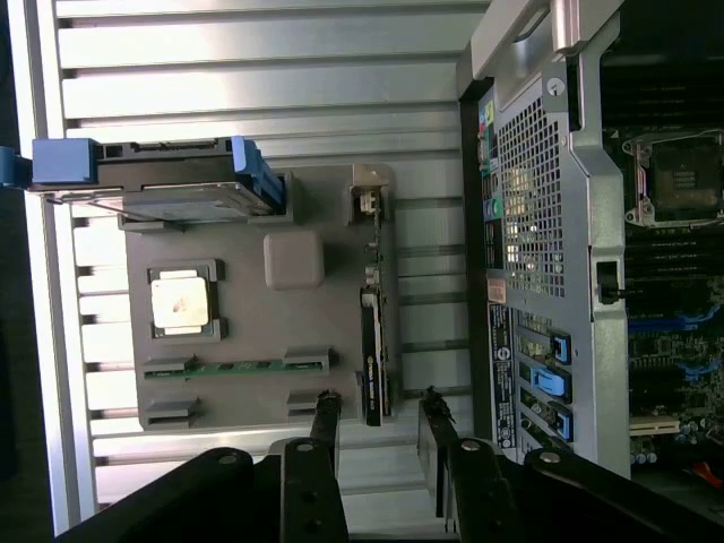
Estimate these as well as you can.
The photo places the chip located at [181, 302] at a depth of 343 mm.
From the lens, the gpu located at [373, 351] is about 291 mm away.
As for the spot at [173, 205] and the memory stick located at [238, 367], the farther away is the memory stick located at [238, 367].
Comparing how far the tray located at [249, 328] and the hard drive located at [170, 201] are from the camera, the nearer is the hard drive.
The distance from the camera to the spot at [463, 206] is 368 mm.
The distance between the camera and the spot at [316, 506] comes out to 78 mm.
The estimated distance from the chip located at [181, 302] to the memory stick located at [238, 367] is 66 mm.
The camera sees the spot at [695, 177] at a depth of 353 mm.
